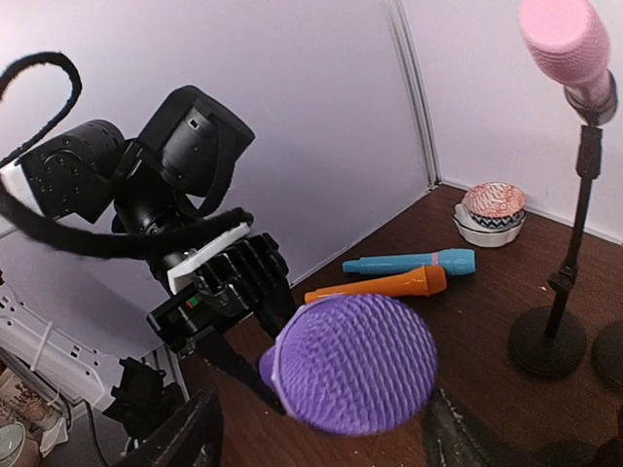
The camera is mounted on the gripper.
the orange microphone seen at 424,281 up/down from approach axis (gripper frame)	down by 17.2 centimetres
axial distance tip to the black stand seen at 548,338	19.2 centimetres
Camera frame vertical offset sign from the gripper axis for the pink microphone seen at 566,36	up
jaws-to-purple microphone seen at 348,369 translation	right by 0.7 centimetres, up by 2.1 centimetres, back by 0.3 centimetres
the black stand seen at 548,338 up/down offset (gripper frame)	down by 17.4 centimetres
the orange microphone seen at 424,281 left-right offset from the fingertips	right by 16.0 centimetres
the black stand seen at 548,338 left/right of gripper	right
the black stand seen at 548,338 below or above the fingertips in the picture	above
